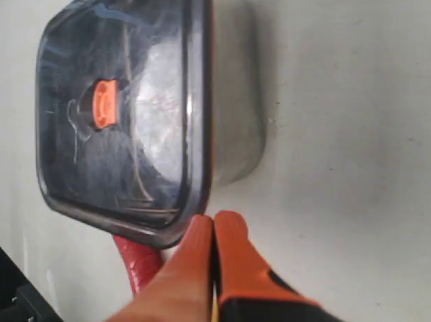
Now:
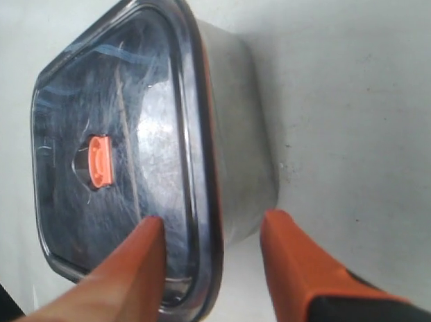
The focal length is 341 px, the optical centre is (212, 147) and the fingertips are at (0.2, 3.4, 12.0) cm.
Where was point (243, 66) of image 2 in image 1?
[245, 27]
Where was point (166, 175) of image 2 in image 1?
[168, 113]
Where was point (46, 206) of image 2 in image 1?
[48, 149]
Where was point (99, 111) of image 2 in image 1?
[108, 57]
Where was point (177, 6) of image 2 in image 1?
out of view
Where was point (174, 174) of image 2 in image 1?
[175, 111]
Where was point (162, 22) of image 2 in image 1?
out of view
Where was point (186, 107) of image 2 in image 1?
[192, 52]
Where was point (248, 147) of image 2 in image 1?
[242, 99]
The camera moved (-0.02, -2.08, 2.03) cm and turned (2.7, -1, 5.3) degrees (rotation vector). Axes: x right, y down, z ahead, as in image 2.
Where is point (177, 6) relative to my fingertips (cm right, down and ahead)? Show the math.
In image 1: out of view, so can't triangulate
Depth ≈ 14.2 cm
Right of the camera = (x − centre x) × depth / focal length = (177 − 212) × 14.2 / 341 = -1.5 cm
Down from the camera = (y − centre y) × depth / focal length = (6 − 147) × 14.2 / 341 = -5.9 cm
From the fingertips = (right, down, depth) − fingertips = (-1.5, -5.9, 14.2) − (0.2, 3.4, 12.0) = (-1.7, -9.3, 2.2) cm
If I closed now, would that point be between the fingertips? no
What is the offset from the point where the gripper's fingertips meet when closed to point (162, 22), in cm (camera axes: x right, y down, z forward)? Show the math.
In image 1: out of view, so can't triangulate
Depth ≈ 14.4 cm
Right of the camera = (x − centre x) × depth / focal length = (162 − 212) × 14.4 / 341 = -2.1 cm
Down from the camera = (y − centre y) × depth / focal length = (22 − 147) × 14.4 / 341 = -5.3 cm
From the fingertips = (right, down, depth) − fingertips = (-2.1, -5.3, 14.4) − (0.2, 3.4, 12.0) = (-2.3, -8.7, 2.4) cm
If I closed now, would that point be between the fingertips? no
